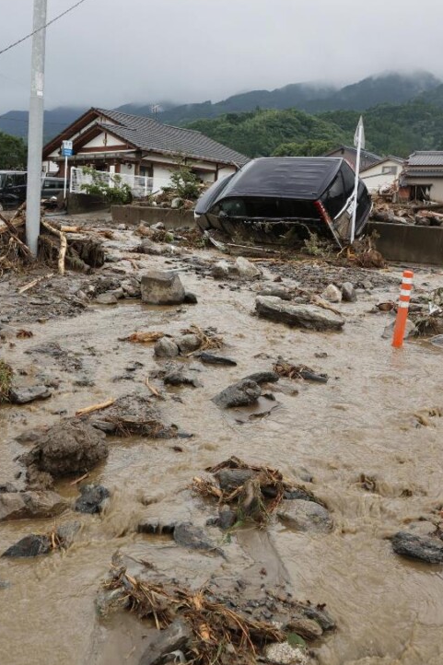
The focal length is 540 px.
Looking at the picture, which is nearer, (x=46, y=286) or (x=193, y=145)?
(x=46, y=286)

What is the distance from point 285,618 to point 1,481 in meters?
1.75

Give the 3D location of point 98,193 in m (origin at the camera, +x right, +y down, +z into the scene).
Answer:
(-4.80, -5.40, 20.78)

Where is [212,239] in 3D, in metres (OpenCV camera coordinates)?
(-0.22, -2.25, 12.97)

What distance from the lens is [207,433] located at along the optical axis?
383cm

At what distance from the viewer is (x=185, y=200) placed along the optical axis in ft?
58.5

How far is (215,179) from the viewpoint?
3350 centimetres

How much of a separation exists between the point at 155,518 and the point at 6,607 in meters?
0.80

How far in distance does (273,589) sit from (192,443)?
1378mm

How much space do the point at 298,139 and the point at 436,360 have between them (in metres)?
63.0

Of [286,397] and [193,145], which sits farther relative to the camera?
[193,145]

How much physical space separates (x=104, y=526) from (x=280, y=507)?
0.93m

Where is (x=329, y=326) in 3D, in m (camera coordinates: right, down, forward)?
(1.33, -0.08, 6.69)

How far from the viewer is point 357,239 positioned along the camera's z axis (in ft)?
41.4

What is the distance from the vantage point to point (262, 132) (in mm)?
62760

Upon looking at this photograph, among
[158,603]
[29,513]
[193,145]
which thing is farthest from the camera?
[193,145]

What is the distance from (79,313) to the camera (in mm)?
6661

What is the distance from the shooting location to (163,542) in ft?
8.86

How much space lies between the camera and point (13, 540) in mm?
2642

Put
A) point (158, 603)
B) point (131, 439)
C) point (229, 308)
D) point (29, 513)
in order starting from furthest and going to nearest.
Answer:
point (229, 308) > point (131, 439) > point (29, 513) > point (158, 603)

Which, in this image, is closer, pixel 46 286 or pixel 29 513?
pixel 29 513

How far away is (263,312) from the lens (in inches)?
275

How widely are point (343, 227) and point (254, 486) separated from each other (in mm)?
9905
